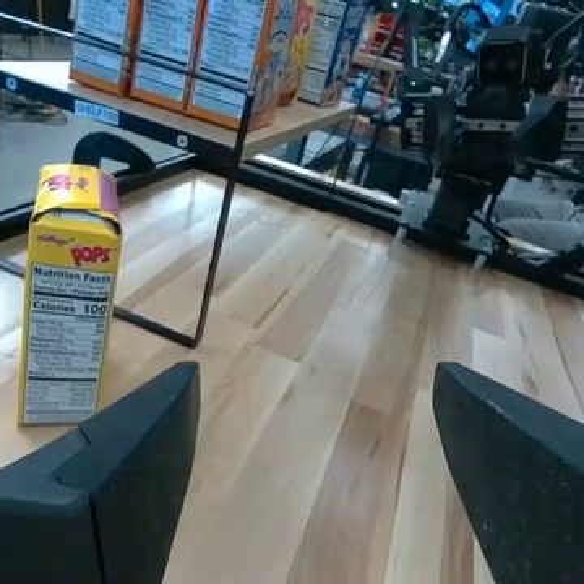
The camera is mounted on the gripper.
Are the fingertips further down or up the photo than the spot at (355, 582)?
Up.
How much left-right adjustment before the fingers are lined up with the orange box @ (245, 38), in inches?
Left: 1.2 in.
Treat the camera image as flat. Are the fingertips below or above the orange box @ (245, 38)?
Below.
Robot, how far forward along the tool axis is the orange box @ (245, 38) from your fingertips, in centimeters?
26.3 cm.
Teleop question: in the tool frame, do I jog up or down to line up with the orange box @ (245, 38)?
Up.
